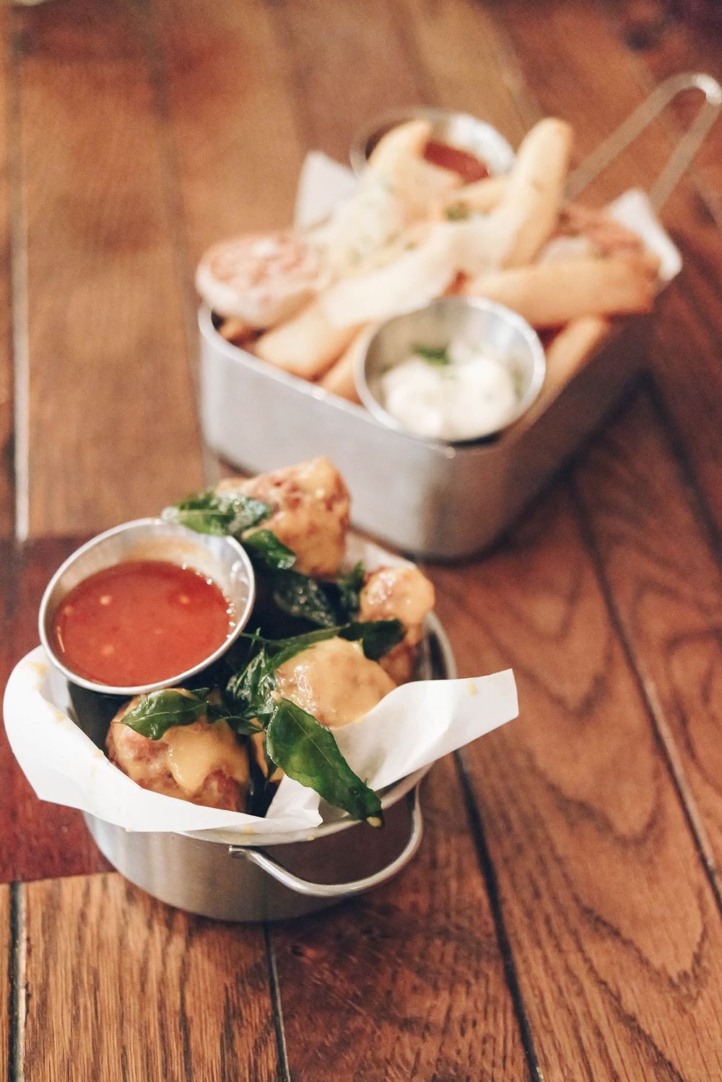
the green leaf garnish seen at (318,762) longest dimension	1.6 in
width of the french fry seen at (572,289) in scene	0.8 in
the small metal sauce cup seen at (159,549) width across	2.6 in
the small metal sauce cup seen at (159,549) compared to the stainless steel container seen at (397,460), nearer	the small metal sauce cup
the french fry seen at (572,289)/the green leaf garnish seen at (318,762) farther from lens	the french fry
